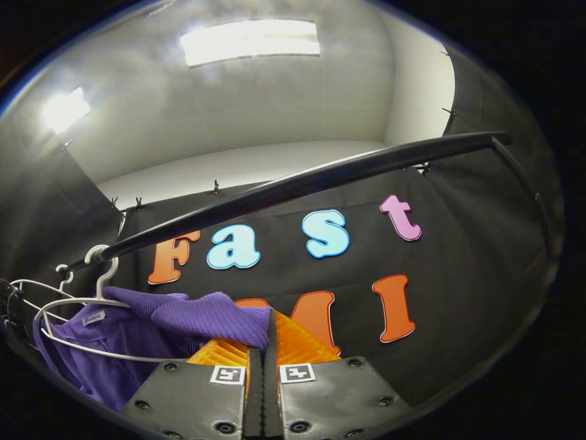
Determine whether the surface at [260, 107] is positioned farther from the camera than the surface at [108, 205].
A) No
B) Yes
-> B) Yes
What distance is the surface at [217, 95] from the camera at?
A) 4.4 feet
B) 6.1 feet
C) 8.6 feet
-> A) 4.4 feet
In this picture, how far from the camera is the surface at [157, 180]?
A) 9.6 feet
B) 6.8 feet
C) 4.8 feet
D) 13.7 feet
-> C) 4.8 feet
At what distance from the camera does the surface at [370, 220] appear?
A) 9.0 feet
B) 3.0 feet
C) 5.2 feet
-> B) 3.0 feet
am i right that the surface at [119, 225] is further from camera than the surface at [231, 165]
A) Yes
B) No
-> B) No
